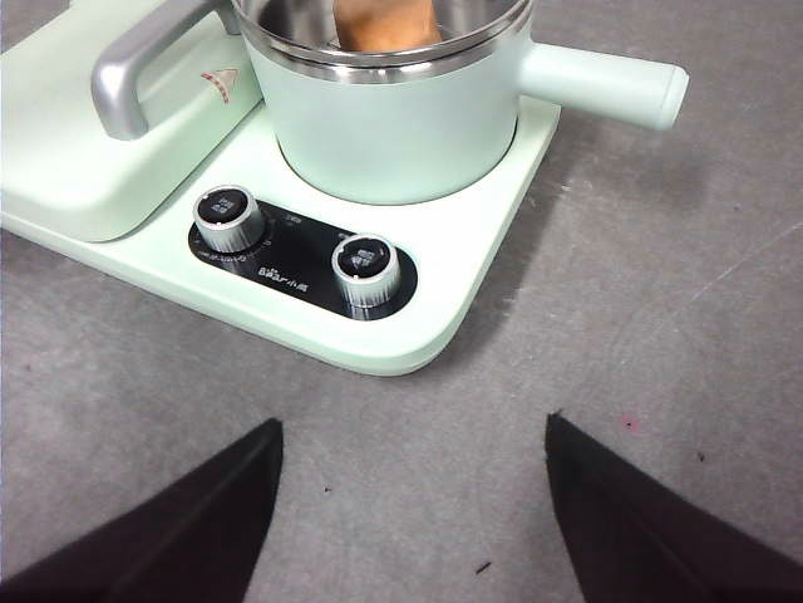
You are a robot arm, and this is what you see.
Looking down the gripper's axis, the fingertips are behind the small knob at (230,220) by 19 cm.
Horizontally, the small knob at (230,220) is offset from the gripper to the left.
For the fingers to line up with the pot handle at (634,91), the hand should shift 11 cm to the right.
